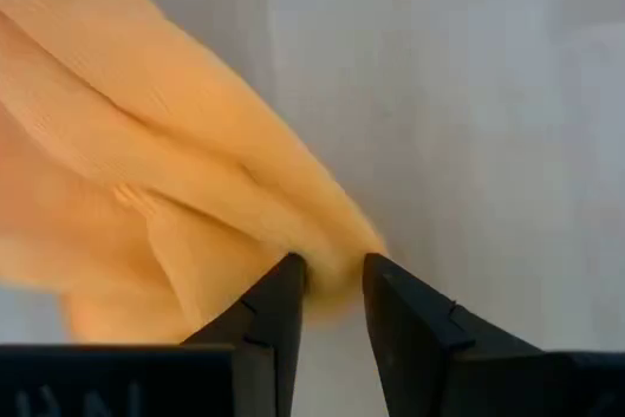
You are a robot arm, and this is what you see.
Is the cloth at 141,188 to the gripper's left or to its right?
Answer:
Left.
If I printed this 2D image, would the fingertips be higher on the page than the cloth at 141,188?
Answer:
No.
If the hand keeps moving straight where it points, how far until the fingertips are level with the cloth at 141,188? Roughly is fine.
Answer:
1 cm.
